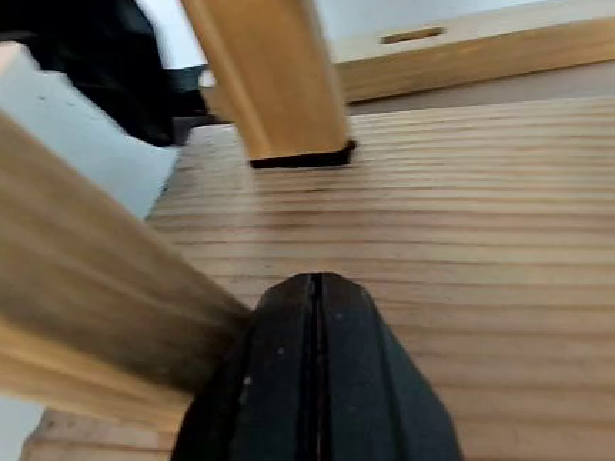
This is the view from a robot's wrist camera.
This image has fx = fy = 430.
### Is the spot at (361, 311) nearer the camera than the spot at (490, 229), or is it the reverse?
That would be the spot at (361, 311).

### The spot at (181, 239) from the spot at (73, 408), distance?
About 7.5 cm, straight-line.

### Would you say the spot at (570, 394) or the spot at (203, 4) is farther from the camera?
Farther: the spot at (203, 4)

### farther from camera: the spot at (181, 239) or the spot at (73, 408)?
The spot at (181, 239) is the farther one.

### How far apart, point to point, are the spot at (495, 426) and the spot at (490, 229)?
Somewhere around 5.4 cm.

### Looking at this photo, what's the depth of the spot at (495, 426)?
It's about 8.1 cm away.

